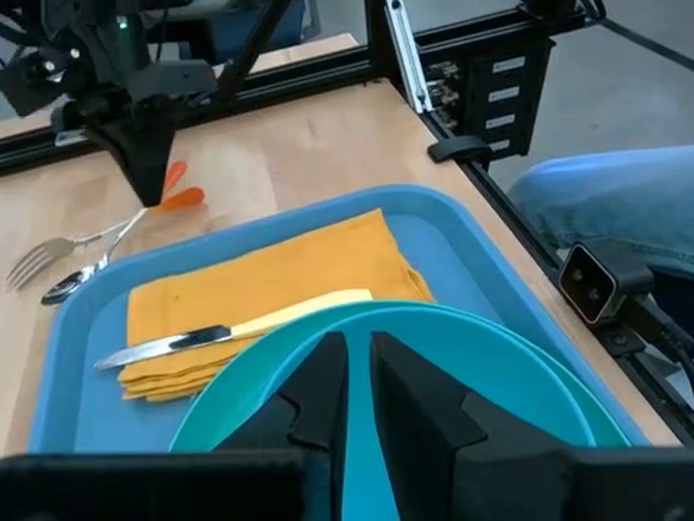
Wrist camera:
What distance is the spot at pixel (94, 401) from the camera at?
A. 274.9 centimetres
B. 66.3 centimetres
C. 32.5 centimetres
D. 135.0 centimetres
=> C
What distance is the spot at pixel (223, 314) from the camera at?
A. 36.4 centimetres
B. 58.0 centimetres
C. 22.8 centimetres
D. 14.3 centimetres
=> A
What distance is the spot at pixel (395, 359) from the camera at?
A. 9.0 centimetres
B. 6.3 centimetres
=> A
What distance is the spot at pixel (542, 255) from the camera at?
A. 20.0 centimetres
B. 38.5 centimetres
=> B
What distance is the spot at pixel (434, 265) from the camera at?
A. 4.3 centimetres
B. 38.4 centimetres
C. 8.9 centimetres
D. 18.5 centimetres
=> B
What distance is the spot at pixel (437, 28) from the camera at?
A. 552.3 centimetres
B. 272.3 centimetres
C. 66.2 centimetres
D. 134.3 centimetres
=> C
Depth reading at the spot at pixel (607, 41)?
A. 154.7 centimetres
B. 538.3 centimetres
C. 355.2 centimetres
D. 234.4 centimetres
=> D
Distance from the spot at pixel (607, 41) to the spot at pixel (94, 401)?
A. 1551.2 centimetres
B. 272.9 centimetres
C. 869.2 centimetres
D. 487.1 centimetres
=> B
